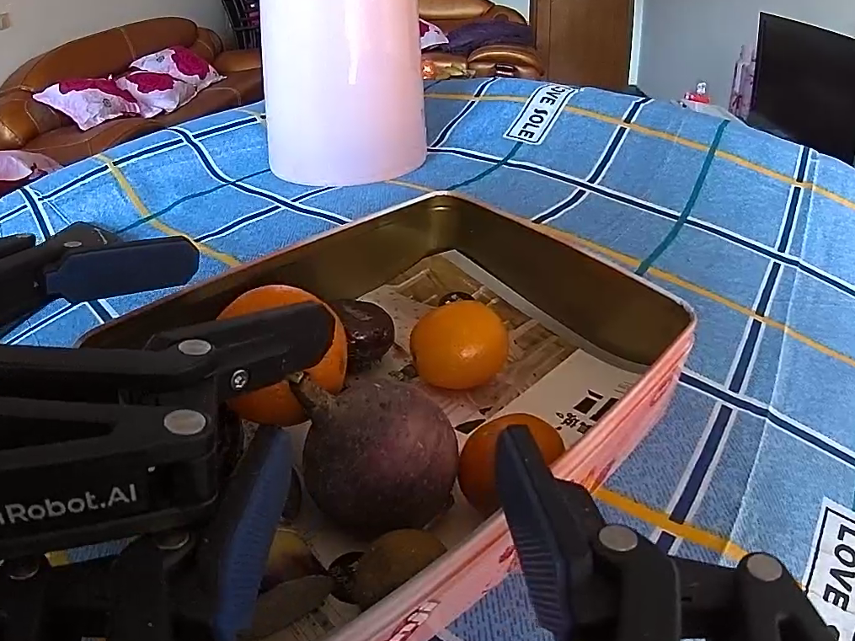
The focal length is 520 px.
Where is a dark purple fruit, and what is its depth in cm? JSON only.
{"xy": [366, 325], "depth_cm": 21.1}
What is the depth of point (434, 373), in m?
0.20
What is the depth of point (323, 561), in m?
0.15
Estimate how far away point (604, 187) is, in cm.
36.1
